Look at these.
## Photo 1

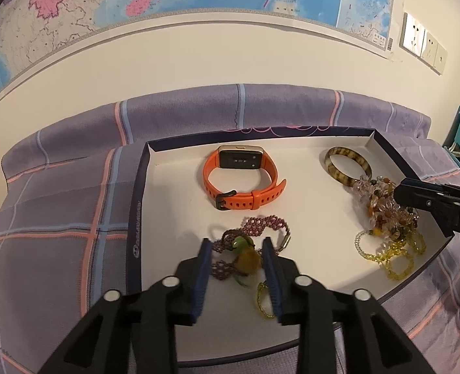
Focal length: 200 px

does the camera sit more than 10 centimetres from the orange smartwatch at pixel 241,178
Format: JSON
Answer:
{"value": true}
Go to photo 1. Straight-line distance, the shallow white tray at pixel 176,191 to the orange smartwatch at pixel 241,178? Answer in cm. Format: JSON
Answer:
{"value_cm": 6.1}
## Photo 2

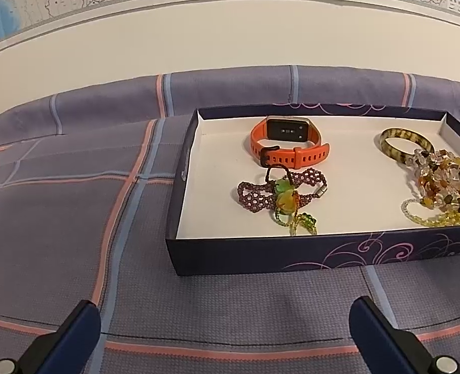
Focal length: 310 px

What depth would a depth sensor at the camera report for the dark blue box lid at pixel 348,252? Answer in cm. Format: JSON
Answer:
{"value_cm": 16.8}
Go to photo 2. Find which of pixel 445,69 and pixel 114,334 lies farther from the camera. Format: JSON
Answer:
{"value": "pixel 445,69"}
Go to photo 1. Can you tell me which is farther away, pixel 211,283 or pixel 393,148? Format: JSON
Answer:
{"value": "pixel 393,148"}
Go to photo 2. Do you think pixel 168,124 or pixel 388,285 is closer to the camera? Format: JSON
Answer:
{"value": "pixel 388,285"}
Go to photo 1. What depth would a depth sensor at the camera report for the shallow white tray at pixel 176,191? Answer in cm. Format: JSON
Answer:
{"value_cm": 17.6}
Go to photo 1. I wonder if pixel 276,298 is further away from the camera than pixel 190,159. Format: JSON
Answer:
{"value": false}
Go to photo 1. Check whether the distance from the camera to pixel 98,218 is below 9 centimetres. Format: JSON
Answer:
{"value": false}
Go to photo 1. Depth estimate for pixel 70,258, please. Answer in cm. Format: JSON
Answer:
{"value_cm": 12.1}
